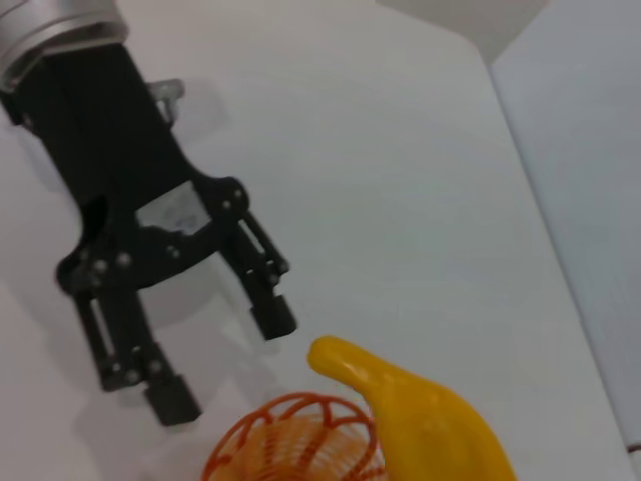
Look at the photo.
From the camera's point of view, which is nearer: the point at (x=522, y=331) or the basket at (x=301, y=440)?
the basket at (x=301, y=440)
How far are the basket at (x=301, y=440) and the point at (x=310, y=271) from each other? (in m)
0.122 m
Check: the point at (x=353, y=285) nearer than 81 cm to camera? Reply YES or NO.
YES
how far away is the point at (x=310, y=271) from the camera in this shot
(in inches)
15.5 in
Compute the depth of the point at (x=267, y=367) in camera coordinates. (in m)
0.341 m
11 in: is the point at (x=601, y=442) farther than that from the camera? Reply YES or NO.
YES
